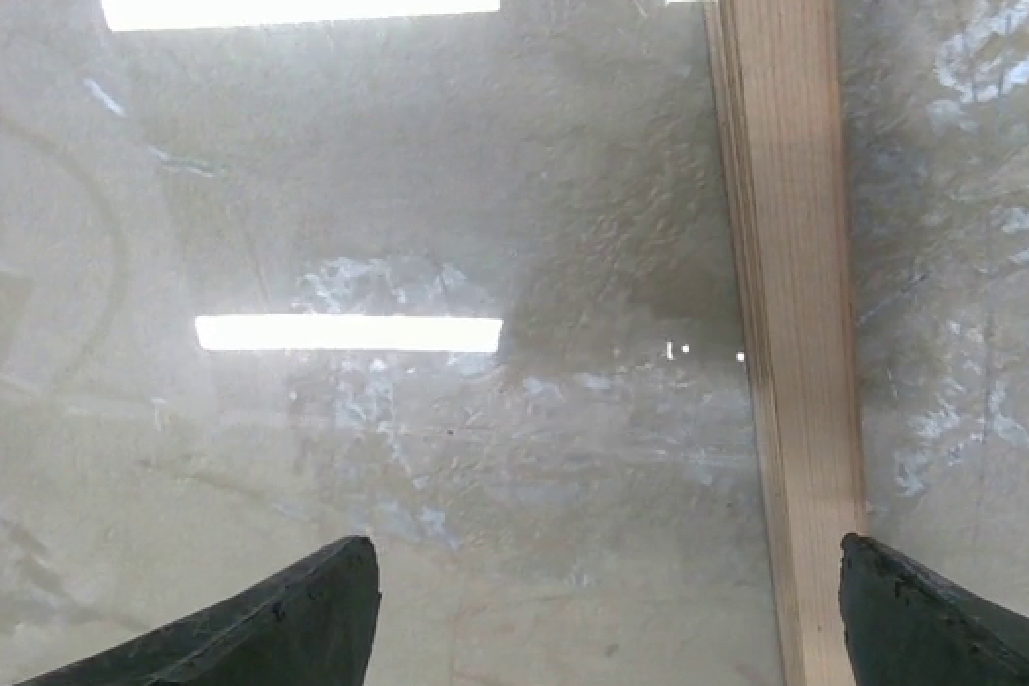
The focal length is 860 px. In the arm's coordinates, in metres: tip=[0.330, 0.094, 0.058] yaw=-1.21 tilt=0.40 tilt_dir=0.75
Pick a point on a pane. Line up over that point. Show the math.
Pane: pixel (65, 189)
Going straight down, the gripper lands at: (640, 443)
Offset right in the picture ≈ -0.122 m
Offset up in the picture ≈ 0.053 m
Picture right, in the arm's axes = (cos(yaw), sin(yaw)) = (cos(-1.21), sin(-1.21)) = (0.353, -0.936)
Picture up, in the arm's axes = (-sin(yaw), cos(yaw)) = (0.936, 0.353)
Move = offset right · picture right + offset up · picture up = -0.122 · (0.353, -0.936) + 0.053 · (0.936, 0.353) = (0.007, 0.133) m
Goal = tip + move = (0.330, 0.094) + (0.007, 0.133) = (0.337, 0.227) m
Length of the move = √(0.007² + 0.133²) = 0.133 m
Lined up before the move (within 0.02 m)? 0.133 ≥ 0.02, so no
